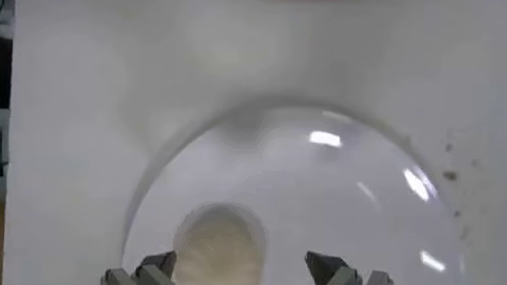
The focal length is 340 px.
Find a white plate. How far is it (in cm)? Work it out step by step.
Position in the image: (339, 194)
Edge pixels: (165, 167), (463, 276)
Apparent span = √((463 − 165)² + (276 − 167)²) = 317 px
Actual span ≈ 30.0 cm
Distance from the camera = focal length × actual span / apparent span = 340 × 30.0 / 317 = 32.2 cm
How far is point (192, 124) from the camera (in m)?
0.34
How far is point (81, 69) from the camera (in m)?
0.34
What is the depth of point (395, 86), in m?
0.35
